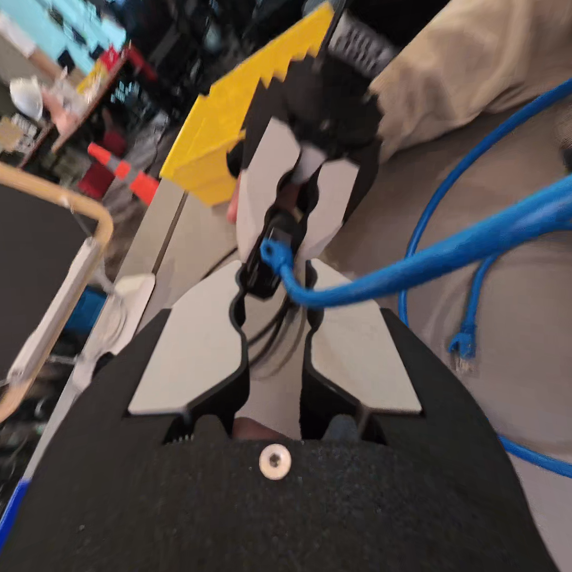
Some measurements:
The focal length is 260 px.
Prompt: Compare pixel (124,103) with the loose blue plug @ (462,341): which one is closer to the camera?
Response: the loose blue plug @ (462,341)

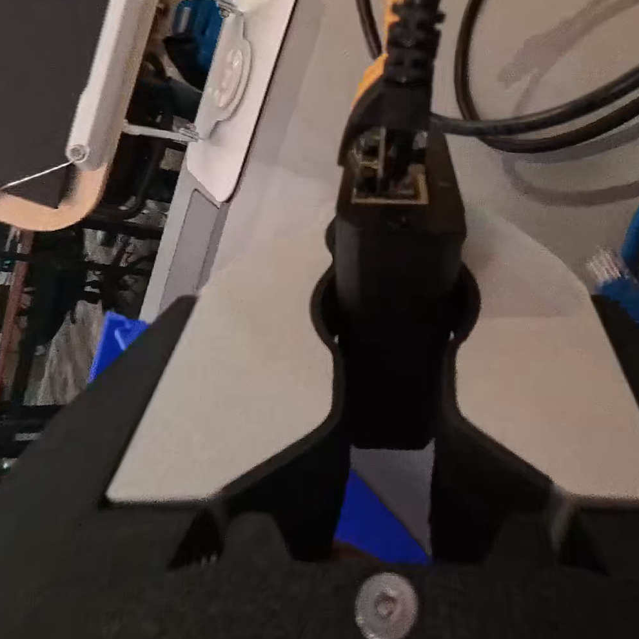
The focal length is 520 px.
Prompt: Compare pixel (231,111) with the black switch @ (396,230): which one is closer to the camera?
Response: the black switch @ (396,230)

